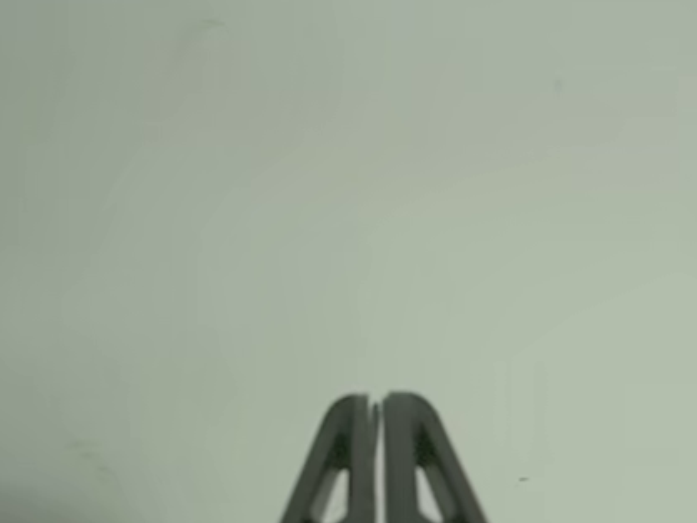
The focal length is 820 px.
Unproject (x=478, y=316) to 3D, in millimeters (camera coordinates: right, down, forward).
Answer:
(104, 44, 645)

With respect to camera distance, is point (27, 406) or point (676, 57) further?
point (27, 406)

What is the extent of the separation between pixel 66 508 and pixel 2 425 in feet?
0.349

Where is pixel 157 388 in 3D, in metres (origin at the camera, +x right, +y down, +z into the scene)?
(-0.163, 0.109, 0.691)

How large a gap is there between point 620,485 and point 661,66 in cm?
37.0

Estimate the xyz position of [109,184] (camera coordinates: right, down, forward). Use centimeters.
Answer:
(-17.6, -5.6, 61.2)

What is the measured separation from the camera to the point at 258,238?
2.048ft

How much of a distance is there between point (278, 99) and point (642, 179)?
265 mm

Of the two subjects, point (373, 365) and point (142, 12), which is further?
point (373, 365)

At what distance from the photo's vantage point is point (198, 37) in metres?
0.563

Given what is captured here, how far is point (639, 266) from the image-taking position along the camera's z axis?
620 mm

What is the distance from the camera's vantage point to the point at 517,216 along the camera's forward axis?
23.91 inches

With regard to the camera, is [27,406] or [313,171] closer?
[313,171]

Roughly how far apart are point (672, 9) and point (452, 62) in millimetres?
145

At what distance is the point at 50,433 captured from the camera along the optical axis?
0.719 meters

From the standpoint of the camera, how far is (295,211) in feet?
2.016

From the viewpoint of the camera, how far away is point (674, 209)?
599 millimetres

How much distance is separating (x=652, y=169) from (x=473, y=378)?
21.5 centimetres

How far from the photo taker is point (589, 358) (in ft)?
2.156

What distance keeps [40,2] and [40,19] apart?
0.035 ft

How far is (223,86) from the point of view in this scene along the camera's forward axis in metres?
0.576
